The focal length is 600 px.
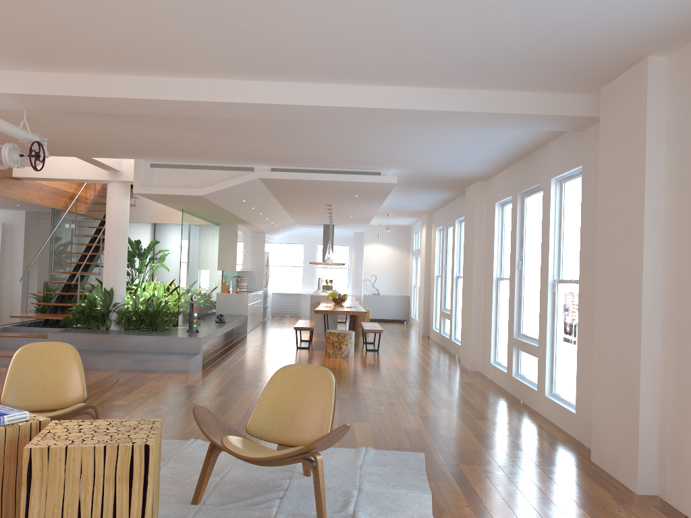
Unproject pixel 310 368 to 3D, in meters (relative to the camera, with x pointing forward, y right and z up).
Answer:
(3.84, -0.23, -0.70)

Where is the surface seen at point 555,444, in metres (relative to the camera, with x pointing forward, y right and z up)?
(4.88, 1.71, -1.51)

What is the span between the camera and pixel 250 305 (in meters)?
12.8

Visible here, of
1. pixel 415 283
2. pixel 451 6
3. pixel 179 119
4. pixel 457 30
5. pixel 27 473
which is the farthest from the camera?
pixel 415 283

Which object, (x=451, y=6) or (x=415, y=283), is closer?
(x=451, y=6)

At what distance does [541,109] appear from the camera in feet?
15.3

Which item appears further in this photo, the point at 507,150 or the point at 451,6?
the point at 507,150

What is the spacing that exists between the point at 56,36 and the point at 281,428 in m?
2.89

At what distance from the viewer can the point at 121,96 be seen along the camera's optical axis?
15.2ft

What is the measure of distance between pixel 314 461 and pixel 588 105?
3.42m

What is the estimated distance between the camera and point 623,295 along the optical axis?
4056 millimetres

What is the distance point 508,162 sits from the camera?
23.3 ft

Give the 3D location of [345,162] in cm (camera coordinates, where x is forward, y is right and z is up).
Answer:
(743, 0, 120)

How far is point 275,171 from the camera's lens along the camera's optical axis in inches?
313

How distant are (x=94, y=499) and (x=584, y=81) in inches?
161

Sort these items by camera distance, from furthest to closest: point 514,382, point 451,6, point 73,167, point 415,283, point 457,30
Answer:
point 415,283 > point 73,167 > point 514,382 > point 457,30 > point 451,6

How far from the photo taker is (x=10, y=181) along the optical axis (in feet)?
28.8

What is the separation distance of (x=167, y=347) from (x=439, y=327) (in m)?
5.63

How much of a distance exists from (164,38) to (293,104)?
1131 millimetres

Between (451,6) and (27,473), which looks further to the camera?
(451,6)

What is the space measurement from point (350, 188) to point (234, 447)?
5647 mm

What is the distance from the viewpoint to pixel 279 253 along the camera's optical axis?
17.8 metres

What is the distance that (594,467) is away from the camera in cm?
432
